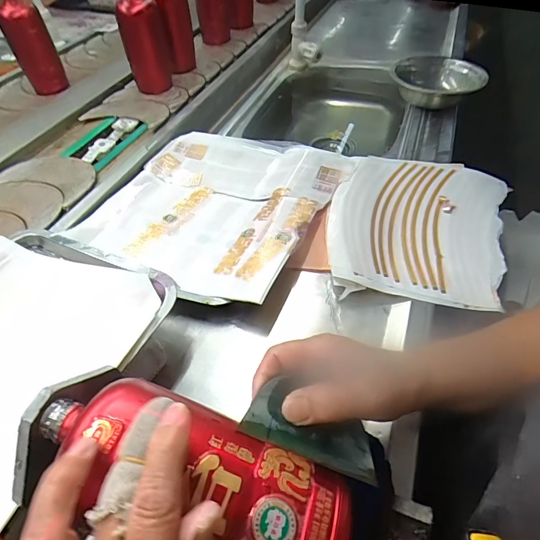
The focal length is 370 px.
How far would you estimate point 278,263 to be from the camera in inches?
16.92

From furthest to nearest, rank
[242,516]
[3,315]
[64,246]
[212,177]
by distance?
1. [212,177]
2. [64,246]
3. [3,315]
4. [242,516]

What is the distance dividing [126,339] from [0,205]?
0.37 meters

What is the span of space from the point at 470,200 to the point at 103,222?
0.51 metres

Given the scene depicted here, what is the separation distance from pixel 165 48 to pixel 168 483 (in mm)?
884

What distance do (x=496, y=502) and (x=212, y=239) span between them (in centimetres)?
39.9

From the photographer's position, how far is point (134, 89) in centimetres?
82.0

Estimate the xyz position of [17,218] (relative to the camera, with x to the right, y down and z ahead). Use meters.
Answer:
(-0.376, -0.077, 0.542)

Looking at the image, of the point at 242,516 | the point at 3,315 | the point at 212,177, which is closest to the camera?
the point at 242,516

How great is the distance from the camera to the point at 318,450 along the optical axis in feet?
0.77

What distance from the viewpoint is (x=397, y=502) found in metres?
0.26

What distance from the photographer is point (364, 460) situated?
24.1cm

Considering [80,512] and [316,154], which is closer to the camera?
[80,512]

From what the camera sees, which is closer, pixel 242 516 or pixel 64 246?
pixel 242 516

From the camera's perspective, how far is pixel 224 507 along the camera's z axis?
0.624 ft

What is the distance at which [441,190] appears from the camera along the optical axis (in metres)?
0.51

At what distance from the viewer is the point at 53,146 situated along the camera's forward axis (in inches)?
26.98

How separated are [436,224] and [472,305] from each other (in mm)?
122

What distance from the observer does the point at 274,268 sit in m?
0.43

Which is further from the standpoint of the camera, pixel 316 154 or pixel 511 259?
pixel 511 259

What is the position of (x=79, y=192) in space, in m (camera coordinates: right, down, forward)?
(-0.293, -0.119, 0.561)

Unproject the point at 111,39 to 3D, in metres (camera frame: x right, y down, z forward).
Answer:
(-0.470, -0.681, 1.073)

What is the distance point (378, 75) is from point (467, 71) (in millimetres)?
259
